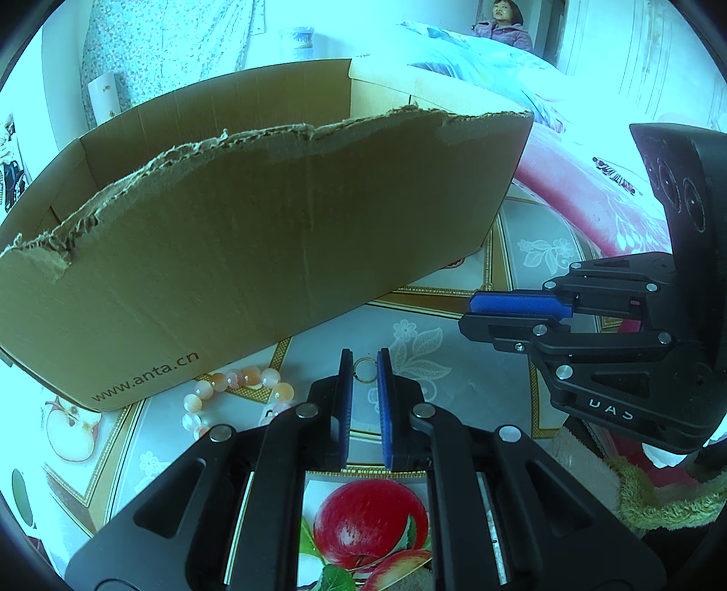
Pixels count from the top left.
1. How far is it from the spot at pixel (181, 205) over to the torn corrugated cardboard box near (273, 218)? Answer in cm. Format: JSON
{"estimate_cm": 3.1}
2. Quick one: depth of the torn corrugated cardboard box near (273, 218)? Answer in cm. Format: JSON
{"estimate_cm": 8.7}
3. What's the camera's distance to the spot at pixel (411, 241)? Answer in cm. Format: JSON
{"estimate_cm": 14.3}
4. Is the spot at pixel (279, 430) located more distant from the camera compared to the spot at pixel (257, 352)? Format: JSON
{"estimate": false}
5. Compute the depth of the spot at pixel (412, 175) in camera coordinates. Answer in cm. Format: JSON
{"estimate_cm": 10.6}
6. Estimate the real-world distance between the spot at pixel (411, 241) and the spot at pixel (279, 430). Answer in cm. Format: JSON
{"estimate_cm": 11.0}
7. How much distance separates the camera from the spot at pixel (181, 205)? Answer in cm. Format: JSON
{"estimate_cm": 6.4}
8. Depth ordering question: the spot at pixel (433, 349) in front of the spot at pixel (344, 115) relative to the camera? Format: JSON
{"estimate": true}
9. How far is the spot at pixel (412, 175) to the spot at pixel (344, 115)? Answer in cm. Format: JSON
{"estimate_cm": 23.4}
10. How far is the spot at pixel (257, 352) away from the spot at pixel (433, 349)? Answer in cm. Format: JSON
{"estimate_cm": 9.7}
